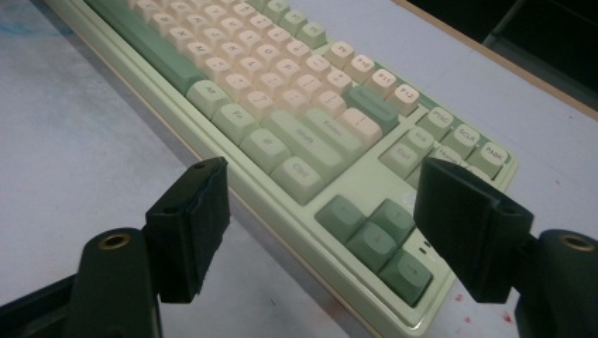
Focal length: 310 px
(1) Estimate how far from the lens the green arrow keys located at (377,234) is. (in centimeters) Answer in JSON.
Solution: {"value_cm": 13.8}
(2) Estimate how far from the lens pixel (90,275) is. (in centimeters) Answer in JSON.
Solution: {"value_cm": 5.7}
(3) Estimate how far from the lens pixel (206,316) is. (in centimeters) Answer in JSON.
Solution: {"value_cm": 12.7}
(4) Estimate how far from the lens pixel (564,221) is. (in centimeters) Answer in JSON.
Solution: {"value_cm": 22.4}
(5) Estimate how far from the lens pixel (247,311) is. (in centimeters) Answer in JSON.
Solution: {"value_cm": 13.2}
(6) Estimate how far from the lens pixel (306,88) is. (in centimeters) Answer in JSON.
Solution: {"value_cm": 19.3}
